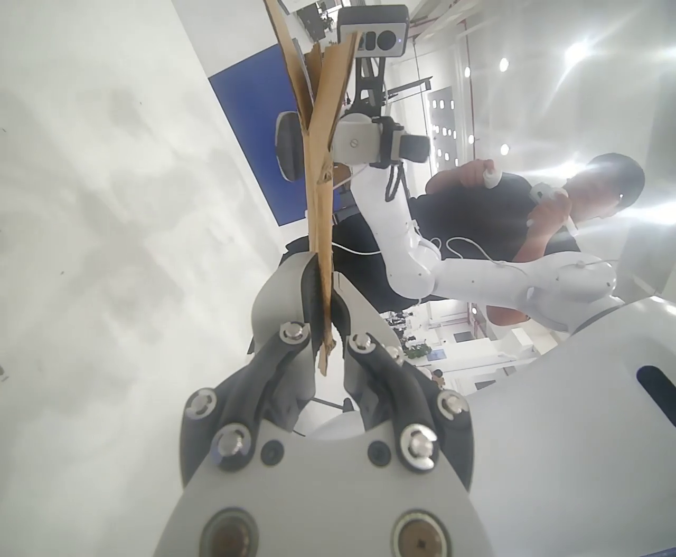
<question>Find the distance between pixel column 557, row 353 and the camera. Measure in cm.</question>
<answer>32.8</answer>
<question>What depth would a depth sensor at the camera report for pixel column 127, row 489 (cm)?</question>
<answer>18.1</answer>
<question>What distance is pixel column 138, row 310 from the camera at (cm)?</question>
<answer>23.2</answer>
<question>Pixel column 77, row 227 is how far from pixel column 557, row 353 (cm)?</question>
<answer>55.7</answer>
